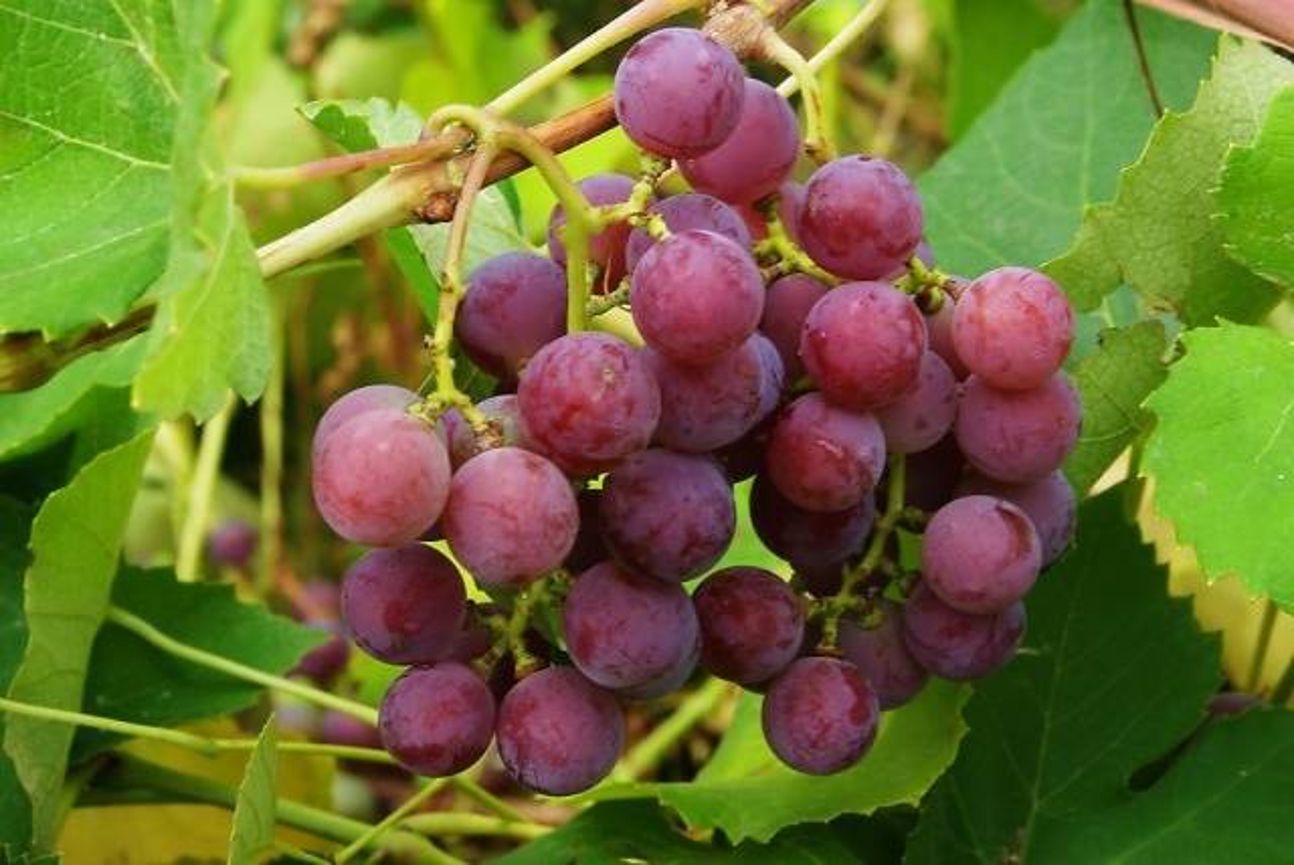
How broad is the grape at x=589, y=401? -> It measures about 18 mm.
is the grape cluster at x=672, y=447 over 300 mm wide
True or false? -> False.
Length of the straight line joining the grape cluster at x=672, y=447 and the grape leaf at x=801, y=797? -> About 75 mm apart.
